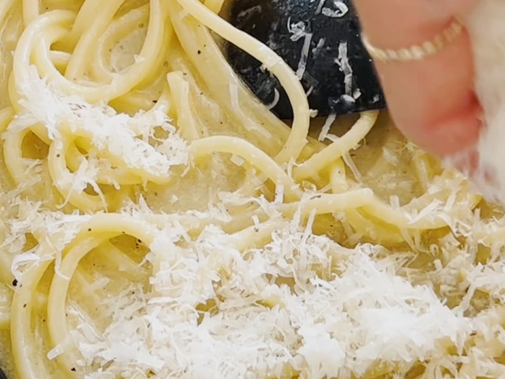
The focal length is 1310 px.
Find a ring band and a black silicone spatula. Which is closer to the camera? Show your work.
Ring band: at (415, 48), depth ≈ 23.1 cm
Black silicone spatula: at (309, 40), depth ≈ 36.3 cm
Compare the depths: 23.1 < 36.3
Closer to the camera: ring band
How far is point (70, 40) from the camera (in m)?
0.381
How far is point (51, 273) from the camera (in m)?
0.343
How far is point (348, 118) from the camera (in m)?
0.372
